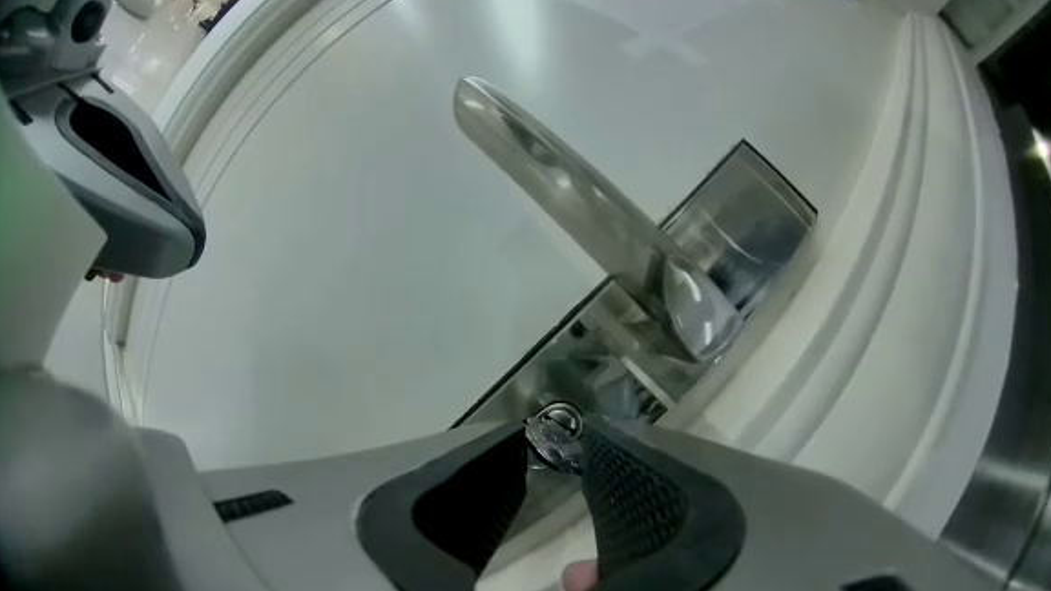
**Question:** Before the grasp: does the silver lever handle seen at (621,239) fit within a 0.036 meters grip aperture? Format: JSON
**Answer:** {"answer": true}

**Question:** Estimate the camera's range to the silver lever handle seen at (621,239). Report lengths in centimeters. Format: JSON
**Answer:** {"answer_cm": 8}

